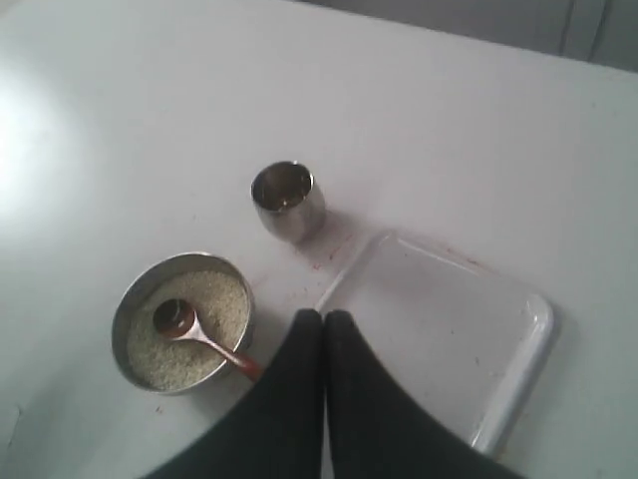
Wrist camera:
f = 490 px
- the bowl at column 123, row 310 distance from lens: 498 millimeters
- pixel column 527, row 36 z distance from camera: 678 millimeters
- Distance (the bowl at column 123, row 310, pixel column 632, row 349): 479 millimeters
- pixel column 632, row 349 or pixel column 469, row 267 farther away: pixel column 469, row 267
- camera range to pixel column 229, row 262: 491 millimeters
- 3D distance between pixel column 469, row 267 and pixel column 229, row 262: 246 millimeters
